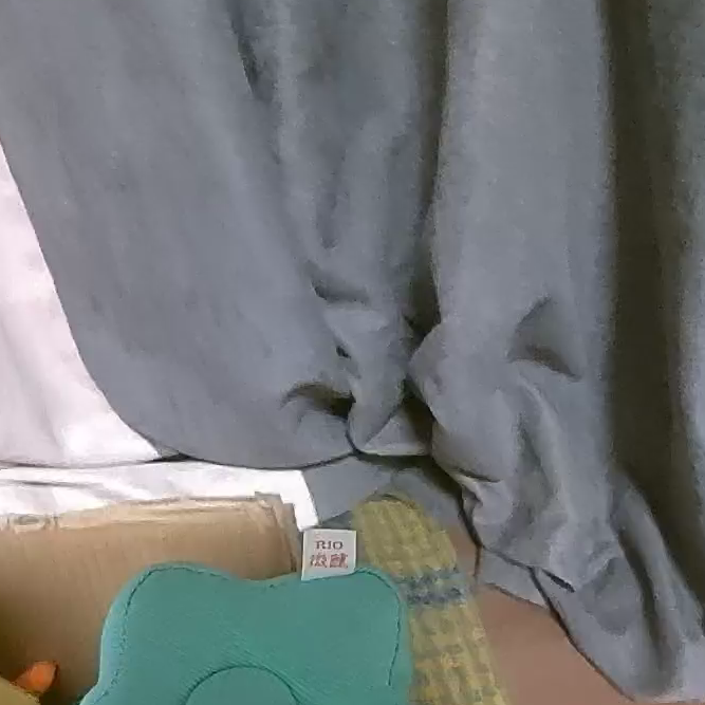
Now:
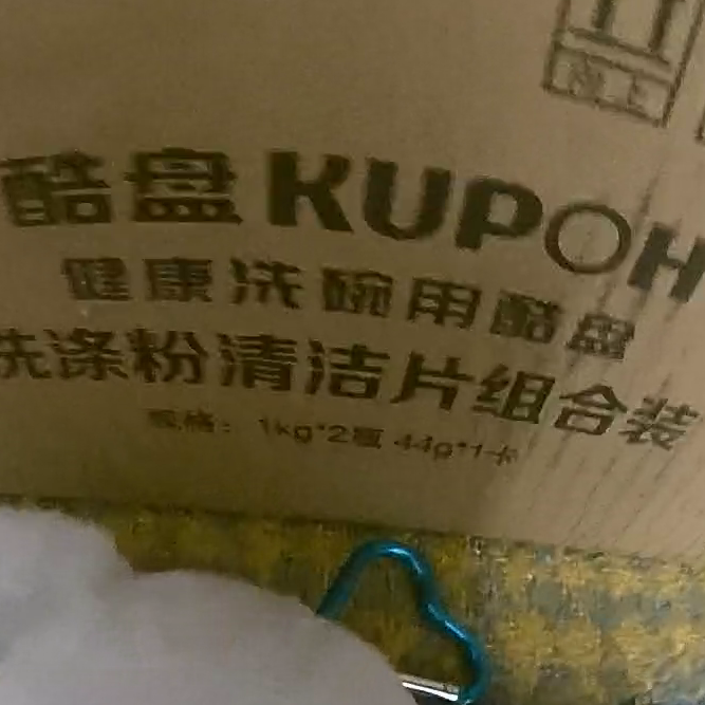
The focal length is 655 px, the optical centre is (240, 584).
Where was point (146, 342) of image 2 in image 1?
out of view
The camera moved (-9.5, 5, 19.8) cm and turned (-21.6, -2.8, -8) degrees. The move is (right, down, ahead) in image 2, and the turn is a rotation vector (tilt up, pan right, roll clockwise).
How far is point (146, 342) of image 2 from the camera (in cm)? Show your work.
Same point in image 1: out of view, so can't triangulate
Depth by eye ≈ 10.5 cm
